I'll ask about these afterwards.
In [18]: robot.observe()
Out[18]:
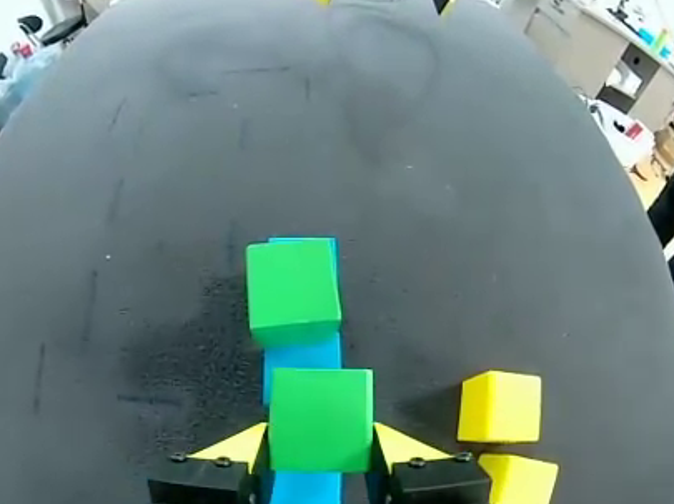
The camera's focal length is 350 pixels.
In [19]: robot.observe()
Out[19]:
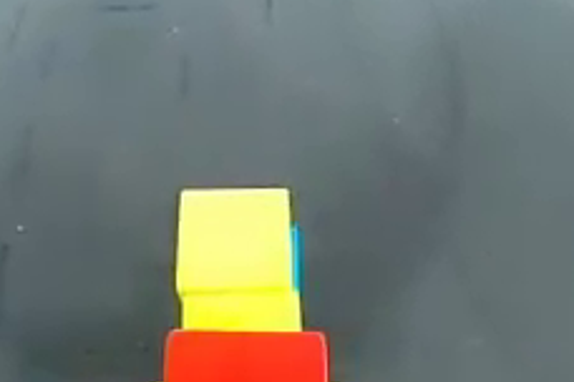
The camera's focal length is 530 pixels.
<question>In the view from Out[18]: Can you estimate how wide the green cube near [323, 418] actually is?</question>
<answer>From the image, the width of the green cube near [323, 418] is estimated at 1.2 inches.</answer>
